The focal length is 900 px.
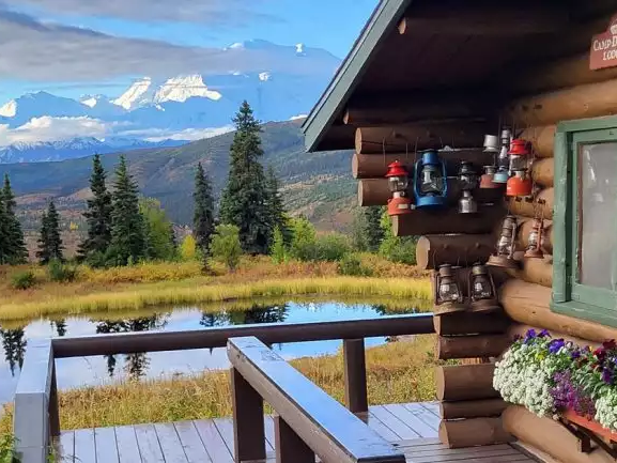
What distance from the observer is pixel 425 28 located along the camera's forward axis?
4.69m

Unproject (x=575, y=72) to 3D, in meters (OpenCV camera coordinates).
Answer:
(1.44, -0.86, 4.81)

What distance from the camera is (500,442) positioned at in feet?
19.0

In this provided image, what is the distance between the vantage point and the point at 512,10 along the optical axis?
15.8 feet

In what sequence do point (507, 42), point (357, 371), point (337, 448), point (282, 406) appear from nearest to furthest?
point (337, 448), point (282, 406), point (507, 42), point (357, 371)

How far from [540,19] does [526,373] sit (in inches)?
73.8

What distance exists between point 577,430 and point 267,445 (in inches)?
81.7

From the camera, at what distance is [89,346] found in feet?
19.3

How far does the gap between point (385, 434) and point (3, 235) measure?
2815 cm

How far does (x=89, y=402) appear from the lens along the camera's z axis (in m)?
11.3

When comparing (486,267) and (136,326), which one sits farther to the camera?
(136,326)

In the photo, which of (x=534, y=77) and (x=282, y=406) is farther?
(x=534, y=77)

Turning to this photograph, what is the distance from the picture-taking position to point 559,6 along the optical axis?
483 cm

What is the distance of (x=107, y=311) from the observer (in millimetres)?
29246

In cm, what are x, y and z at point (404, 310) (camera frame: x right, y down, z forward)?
(297, 244, 2764)

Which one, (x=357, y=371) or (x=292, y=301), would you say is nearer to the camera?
(x=357, y=371)

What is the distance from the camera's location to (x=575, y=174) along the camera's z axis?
4.76m

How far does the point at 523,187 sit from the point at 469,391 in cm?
143

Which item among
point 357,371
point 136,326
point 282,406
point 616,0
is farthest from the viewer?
point 136,326

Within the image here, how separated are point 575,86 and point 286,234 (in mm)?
27993

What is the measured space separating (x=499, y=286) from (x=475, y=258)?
23cm

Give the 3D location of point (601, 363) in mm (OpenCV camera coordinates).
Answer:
(1366, 613, 4173)

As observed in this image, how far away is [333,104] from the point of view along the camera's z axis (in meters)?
5.35
